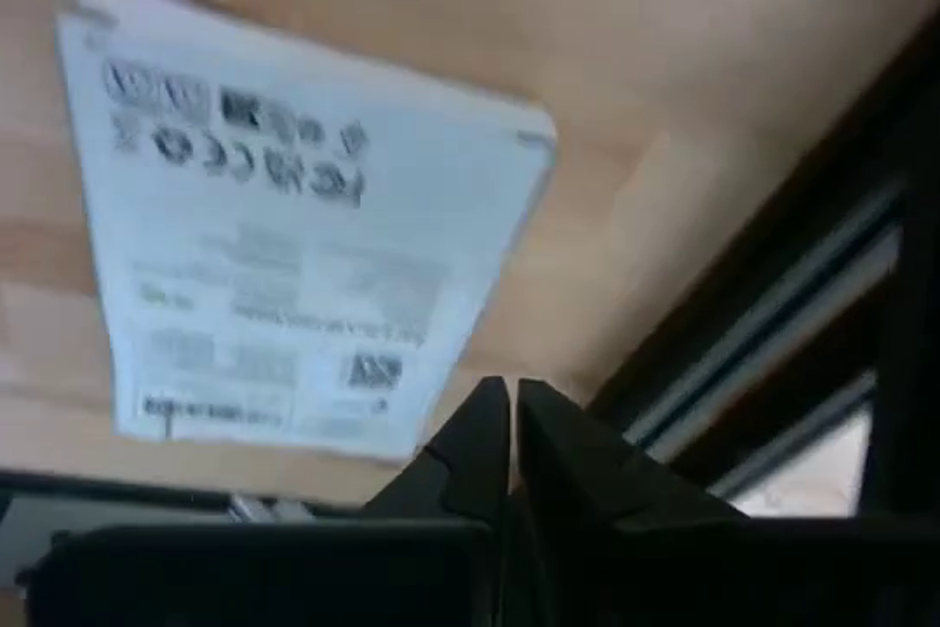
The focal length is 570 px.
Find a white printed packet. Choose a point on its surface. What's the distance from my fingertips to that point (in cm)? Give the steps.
Where the fingertips would meet: at (523, 410), depth ≈ 10.9 cm
White printed packet: at (315, 182), depth ≈ 11.8 cm
Ahead = object depth − fingertip depth = 11.8 − 10.9 = 0.9 cm
Right of the fingertips ≈ -4.2 cm
Down from the fingertips ≈ -4.6 cm
Straight-line distance = √(ahead² + right² + down²) = √(0.9² + (-4.2)² + (-4.6)²) = 6.3 cm
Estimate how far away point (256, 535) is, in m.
0.035
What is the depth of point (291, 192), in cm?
11.9
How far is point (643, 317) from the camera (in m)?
0.164
